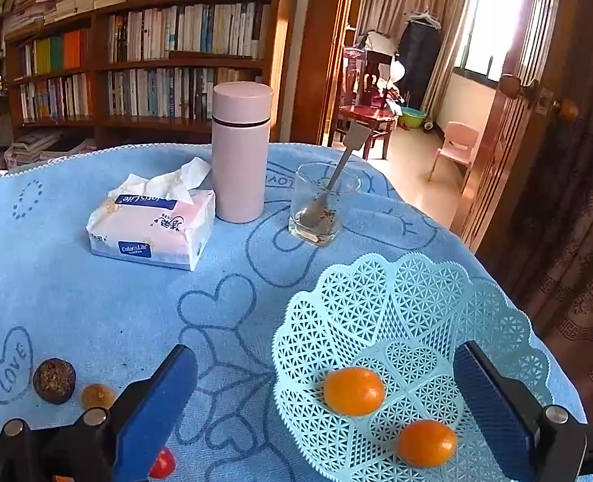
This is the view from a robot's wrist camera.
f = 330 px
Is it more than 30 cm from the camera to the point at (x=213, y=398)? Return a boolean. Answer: False
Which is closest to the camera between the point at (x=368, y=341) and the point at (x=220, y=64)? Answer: That's the point at (x=368, y=341).
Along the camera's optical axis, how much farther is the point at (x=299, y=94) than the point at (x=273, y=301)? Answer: 96.0 cm more distance.
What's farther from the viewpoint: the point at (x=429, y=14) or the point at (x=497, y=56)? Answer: The point at (x=429, y=14) lies farther out.
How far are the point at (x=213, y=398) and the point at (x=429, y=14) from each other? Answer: It's about 504.8 cm.
